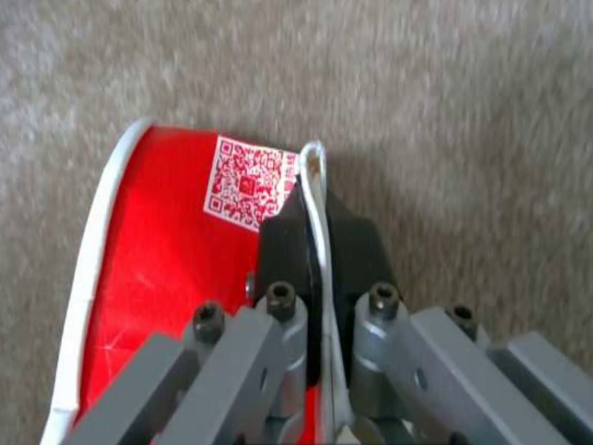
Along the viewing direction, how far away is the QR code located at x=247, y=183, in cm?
Approximately 14.3 cm.
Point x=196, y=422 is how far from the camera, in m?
Somewhere near 0.061 m.
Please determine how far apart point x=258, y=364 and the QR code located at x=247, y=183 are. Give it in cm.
Roughly 7.6 cm.
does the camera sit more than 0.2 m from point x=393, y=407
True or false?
false
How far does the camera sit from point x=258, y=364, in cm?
It's roughly 7.6 cm from the lens.
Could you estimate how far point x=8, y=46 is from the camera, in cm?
I'd say 21.3 cm.
